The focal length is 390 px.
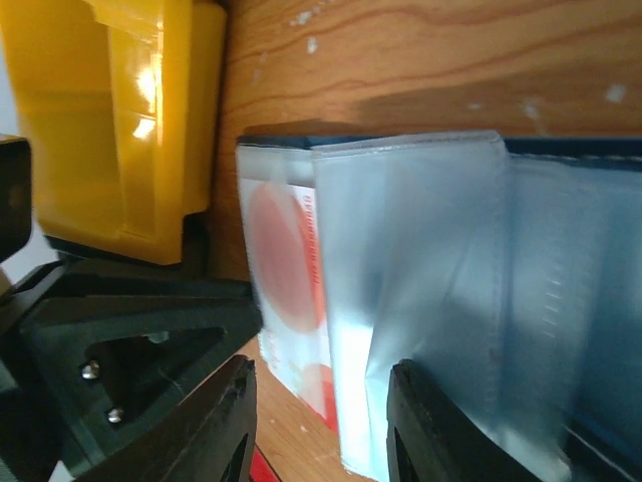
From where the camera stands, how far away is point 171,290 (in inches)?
6.62

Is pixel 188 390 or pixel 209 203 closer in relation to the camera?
pixel 188 390

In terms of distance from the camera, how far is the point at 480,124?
75mm

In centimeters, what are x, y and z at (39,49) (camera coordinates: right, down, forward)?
(-17.5, -11.8, 24.2)

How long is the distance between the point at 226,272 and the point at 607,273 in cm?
18.8

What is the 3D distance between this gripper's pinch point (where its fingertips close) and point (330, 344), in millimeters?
18

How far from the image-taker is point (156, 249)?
0.601ft

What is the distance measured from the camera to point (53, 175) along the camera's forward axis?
204 millimetres

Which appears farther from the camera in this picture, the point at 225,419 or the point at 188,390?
the point at 188,390

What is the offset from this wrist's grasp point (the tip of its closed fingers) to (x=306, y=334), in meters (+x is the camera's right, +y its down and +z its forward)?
(-0.006, -0.001, 0.035)

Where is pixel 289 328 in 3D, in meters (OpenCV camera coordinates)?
(-0.011, 0.032, 0.141)

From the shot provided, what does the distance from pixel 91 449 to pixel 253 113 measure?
138 mm

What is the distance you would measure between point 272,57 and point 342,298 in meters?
0.086

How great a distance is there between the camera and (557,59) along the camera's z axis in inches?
2.45

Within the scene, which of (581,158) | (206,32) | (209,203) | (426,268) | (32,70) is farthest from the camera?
(32,70)

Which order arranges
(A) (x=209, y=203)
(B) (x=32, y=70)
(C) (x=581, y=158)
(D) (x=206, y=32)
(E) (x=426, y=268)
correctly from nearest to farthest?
(C) (x=581, y=158) < (E) (x=426, y=268) < (D) (x=206, y=32) < (A) (x=209, y=203) < (B) (x=32, y=70)

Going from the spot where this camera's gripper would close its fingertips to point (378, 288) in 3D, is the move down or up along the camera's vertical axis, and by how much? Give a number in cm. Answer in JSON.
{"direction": "up", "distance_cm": 2.1}

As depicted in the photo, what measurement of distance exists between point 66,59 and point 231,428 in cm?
27.6

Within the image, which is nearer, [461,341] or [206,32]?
[461,341]

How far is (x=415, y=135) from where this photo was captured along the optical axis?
87 mm

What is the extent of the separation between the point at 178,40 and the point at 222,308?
95mm

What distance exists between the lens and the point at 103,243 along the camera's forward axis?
0.605 ft

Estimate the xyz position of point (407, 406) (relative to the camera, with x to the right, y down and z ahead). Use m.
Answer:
(0.016, 0.032, 0.074)

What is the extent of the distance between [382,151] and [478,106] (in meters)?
0.021

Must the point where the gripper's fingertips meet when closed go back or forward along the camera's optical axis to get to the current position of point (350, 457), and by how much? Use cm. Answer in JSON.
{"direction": "forward", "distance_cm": 2.0}

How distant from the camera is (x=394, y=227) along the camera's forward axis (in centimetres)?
8.6

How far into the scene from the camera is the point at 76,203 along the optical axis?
0.634 feet
